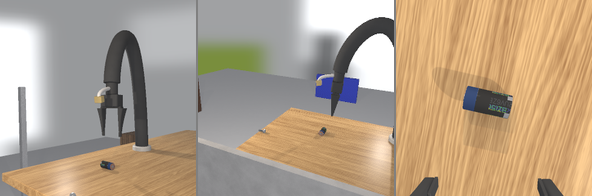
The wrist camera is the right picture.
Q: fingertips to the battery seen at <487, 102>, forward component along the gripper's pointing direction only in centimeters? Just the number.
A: 9.0
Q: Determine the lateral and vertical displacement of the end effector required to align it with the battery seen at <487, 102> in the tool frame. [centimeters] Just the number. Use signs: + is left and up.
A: (0.1, 3.3)
